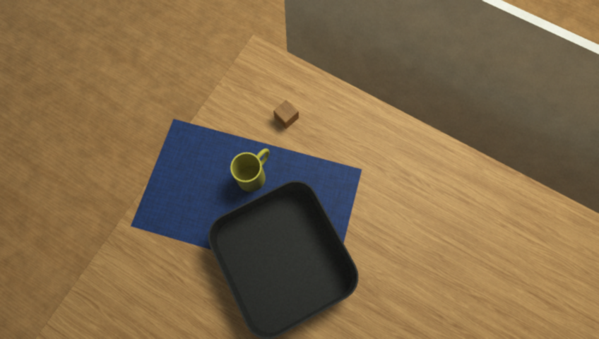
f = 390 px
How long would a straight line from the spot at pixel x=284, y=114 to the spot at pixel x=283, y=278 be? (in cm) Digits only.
39

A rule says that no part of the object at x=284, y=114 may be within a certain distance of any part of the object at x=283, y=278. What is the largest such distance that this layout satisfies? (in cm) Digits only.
16

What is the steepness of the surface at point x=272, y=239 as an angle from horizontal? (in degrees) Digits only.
0

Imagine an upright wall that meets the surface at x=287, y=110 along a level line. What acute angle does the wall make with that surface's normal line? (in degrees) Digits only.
0

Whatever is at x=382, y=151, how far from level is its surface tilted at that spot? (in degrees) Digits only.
0

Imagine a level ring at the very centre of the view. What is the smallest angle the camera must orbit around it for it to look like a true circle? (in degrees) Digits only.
16

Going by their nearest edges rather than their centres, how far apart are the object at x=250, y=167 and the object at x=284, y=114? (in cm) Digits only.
8

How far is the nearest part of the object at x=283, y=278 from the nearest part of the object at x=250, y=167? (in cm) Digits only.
3

